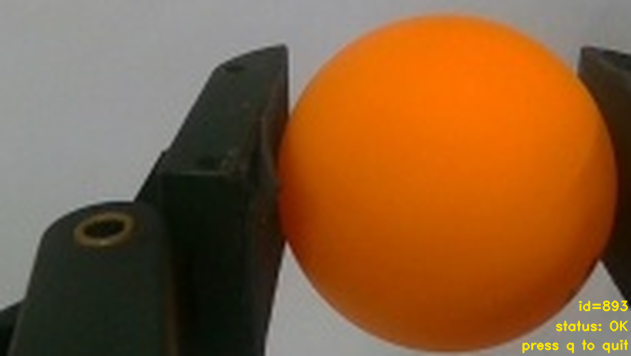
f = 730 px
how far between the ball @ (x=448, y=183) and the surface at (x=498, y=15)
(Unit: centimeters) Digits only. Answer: 20.9
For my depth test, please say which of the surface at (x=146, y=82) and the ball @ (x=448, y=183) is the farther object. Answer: surface at (x=146, y=82)
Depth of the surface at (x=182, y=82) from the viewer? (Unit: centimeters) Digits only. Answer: 24.3
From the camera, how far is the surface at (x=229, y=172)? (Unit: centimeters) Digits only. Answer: 7.6
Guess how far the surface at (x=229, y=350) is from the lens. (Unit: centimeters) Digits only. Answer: 8.4
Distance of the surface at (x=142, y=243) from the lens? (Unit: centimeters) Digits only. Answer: 7.2
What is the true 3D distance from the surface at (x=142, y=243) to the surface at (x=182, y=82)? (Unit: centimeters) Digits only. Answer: 17.7
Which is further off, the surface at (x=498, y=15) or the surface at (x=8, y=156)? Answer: surface at (x=498, y=15)
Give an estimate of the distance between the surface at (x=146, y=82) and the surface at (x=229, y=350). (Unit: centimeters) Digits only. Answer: 17.3
